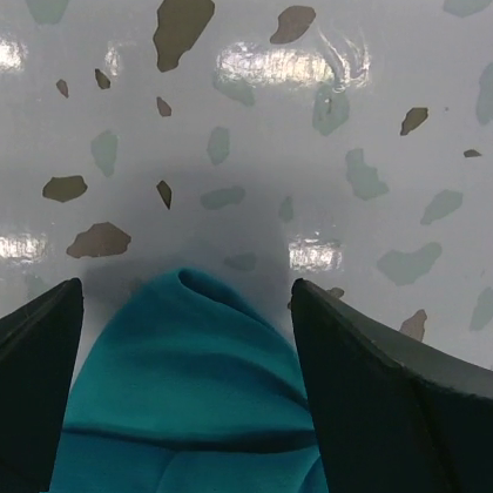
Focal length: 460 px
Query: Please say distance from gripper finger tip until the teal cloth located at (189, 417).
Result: About 43 mm.
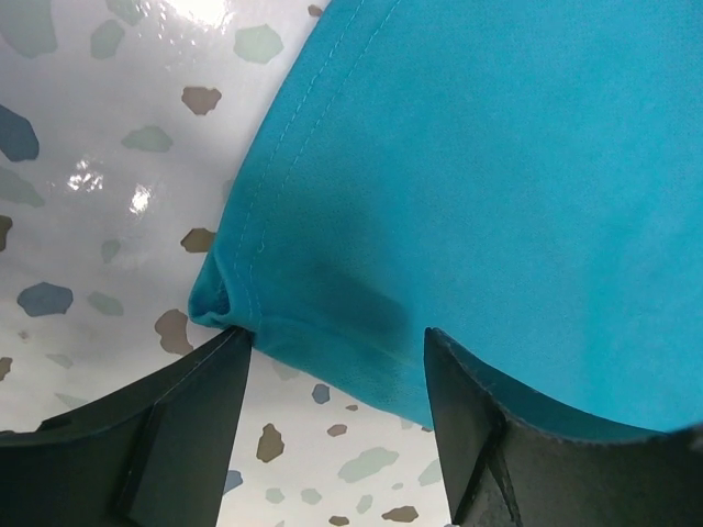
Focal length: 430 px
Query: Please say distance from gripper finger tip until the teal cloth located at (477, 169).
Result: About 79 mm.
